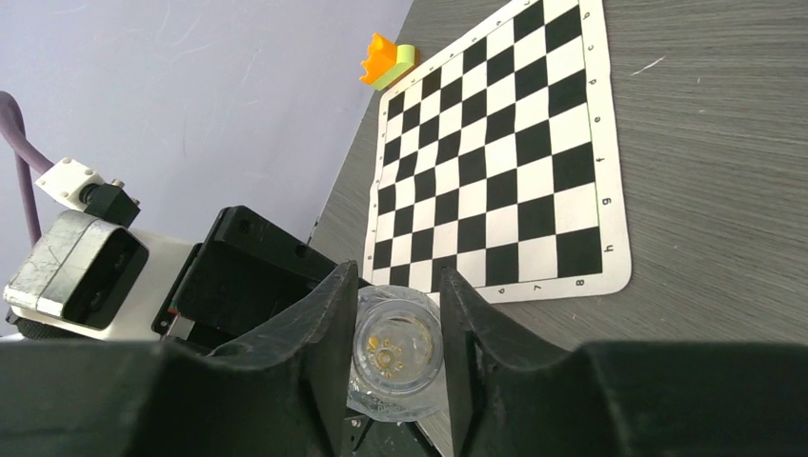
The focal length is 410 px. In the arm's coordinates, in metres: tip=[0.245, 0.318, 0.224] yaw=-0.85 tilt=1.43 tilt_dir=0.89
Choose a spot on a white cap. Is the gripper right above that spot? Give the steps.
White cap: pixel (395, 350)
Where the gripper would land: (643, 348)
Gap right in the picture ≈ -0.007 m
Gap up in the picture ≈ -0.025 m
Picture right, in the arm's axes = (cos(yaw), sin(yaw)) = (cos(-0.85), sin(-0.85)) = (0.660, -0.751)
Picture up, in the arm's axes = (-sin(yaw), cos(yaw)) = (0.751, 0.660)
Move = gap right * picture right + gap up * picture up = -0.007 * (0.660, -0.751) + (-0.025) * (0.751, 0.660) = (-0.023, -0.011) m
Target = tip + move = (0.245, 0.318) + (-0.023, -0.011) = (0.222, 0.307) m
Length of the move = sqrt((-0.023)^2 + (-0.011)^2) = 0.025 m
Lined up (within 0.02 m)? 0.025 >= 0.02, so no
